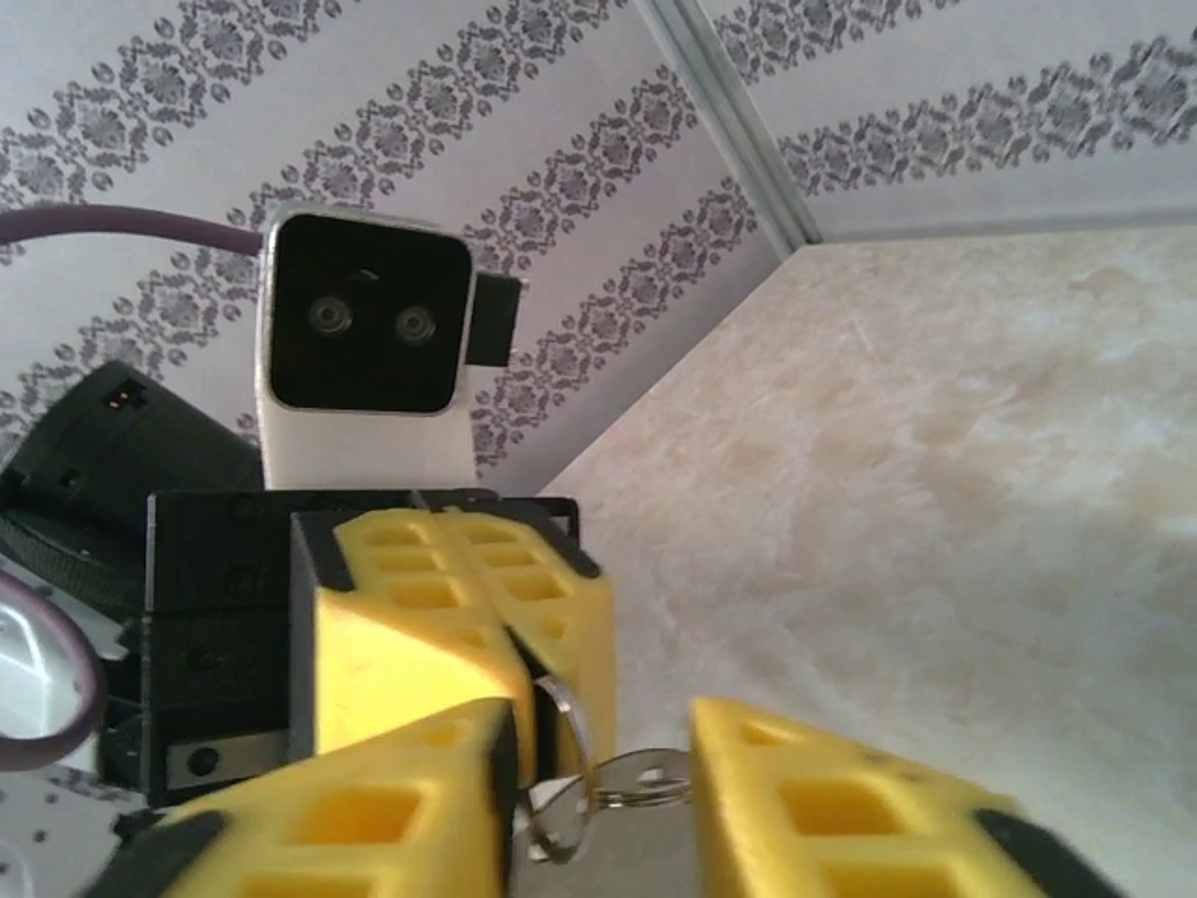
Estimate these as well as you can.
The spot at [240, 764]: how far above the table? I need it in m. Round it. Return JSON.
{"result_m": 0.24}
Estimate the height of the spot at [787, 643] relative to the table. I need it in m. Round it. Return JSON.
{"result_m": 0.00}
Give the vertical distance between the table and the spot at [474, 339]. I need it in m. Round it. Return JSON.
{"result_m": 0.27}
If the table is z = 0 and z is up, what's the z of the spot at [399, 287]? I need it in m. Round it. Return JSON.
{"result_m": 0.29}
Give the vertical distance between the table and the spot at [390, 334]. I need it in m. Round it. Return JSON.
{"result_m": 0.28}
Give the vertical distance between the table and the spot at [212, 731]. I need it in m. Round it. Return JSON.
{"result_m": 0.25}
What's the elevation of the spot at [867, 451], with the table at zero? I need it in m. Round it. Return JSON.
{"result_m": 0.00}
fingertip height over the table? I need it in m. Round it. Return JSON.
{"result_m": 0.24}
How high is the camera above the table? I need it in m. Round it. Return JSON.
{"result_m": 0.31}
